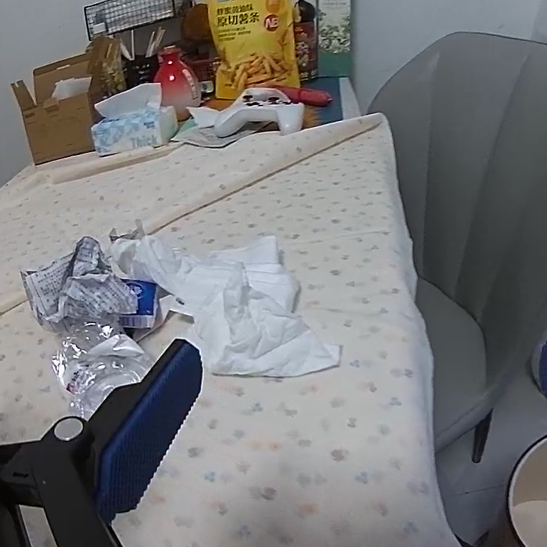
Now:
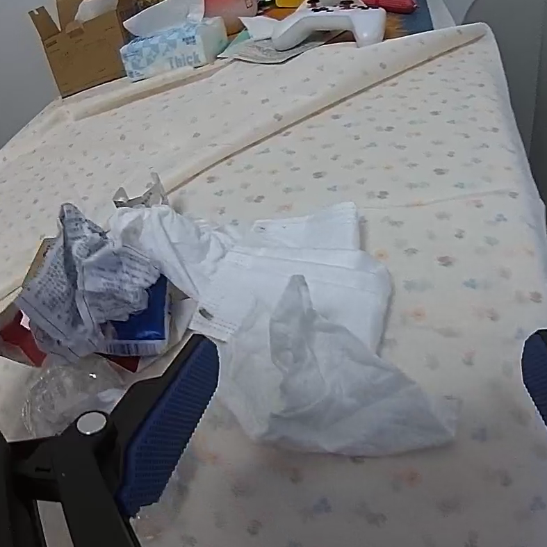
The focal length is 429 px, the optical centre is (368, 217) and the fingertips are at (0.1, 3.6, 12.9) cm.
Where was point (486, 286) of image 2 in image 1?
[361, 285]
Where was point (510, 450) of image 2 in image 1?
[375, 372]
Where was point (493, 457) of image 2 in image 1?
[364, 375]
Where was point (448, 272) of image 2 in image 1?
[336, 278]
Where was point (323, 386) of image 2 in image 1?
[255, 328]
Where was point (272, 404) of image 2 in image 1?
[224, 342]
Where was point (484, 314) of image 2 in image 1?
[359, 300]
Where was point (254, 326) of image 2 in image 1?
[212, 300]
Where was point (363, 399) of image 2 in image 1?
[280, 338]
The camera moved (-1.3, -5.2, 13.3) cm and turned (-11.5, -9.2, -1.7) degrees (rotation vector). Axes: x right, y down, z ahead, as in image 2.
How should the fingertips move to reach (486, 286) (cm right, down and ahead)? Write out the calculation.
In image 1: (361, 285)
Lens distortion: small
Without the rotation = (361, 285) rotated by (11.5, 9.2, 1.7) degrees = (429, 199)
Parallax in y = 199 - 286 = -87 px
Pixels from centre = 199 - 217 = -18 px
Depth = (focal length * move down - pixels from centre * move ahead) / parallax = (429 * (-5.2) - (-18) * 13.3) / (-87) = (-2230.8 - (-239.4)) / (-87) = -1991.4 / (-87) = 22.9 cm
Right of the camera ~ 6.5 cm
Down from the camera ~ 3.8 cm
From the fingertips = (right, down, depth) - fingertips = (6.5, 3.8, 22.9) - (0.1, 3.6, 12.9) = (6.4, 0.2, 10.0) cm
Between the fingers? no
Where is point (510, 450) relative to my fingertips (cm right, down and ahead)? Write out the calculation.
In image 1: (375, 372)
Lens distortion: too large to triangulate
Depth ~ 15.9 cm
Right of the camera ~ 6.2 cm
Down from the camera ~ 10.1 cm
From the fingertips = (right, down, depth) - fingertips = (6.2, 10.1, 15.9) - (0.1, 3.6, 12.9) = (6.1, 6.5, 3.0) cm
Between the fingers? no
